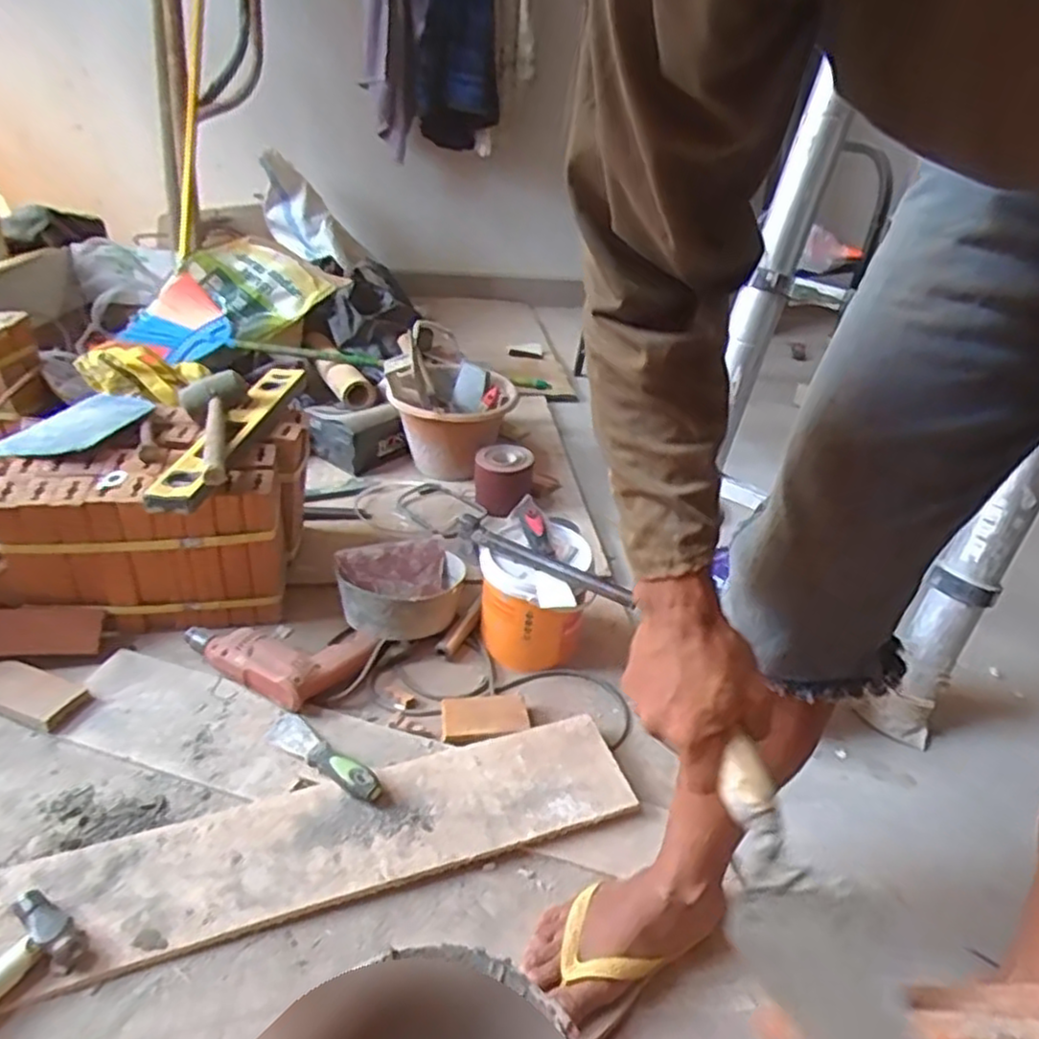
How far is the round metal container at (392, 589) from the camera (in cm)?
110.3
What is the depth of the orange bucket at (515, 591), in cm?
105.4
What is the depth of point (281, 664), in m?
0.995
